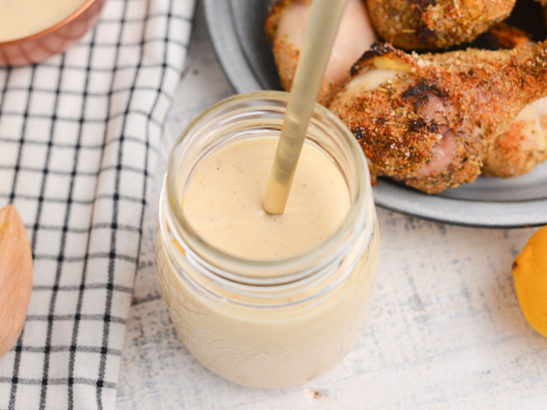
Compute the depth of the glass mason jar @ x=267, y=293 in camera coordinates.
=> Somewhere near 28.8 centimeters.
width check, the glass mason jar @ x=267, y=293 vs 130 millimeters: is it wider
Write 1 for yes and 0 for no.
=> 0
